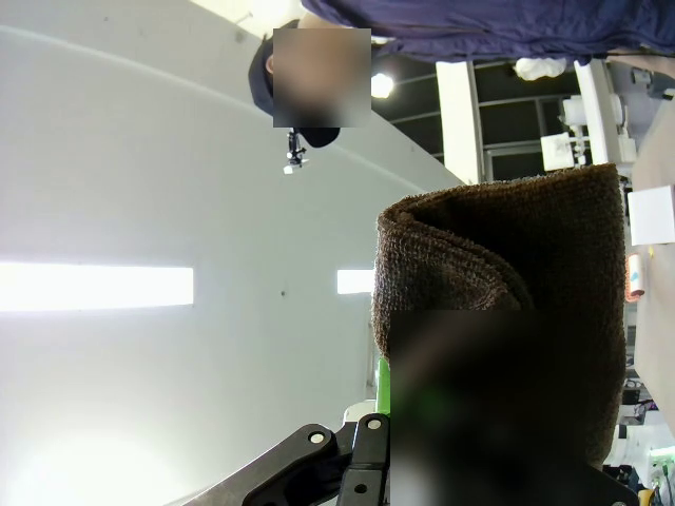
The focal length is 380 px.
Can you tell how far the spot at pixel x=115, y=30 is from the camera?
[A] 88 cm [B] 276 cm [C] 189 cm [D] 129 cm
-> D
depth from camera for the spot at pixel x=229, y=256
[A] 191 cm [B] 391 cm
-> A
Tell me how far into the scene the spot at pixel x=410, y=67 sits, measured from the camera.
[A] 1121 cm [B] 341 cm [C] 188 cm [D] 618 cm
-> D
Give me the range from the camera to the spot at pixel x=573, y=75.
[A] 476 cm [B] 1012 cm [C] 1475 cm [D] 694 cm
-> A
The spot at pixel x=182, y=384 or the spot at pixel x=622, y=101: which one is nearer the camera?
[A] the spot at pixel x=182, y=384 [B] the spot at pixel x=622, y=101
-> A
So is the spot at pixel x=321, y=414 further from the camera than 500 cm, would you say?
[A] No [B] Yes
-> A
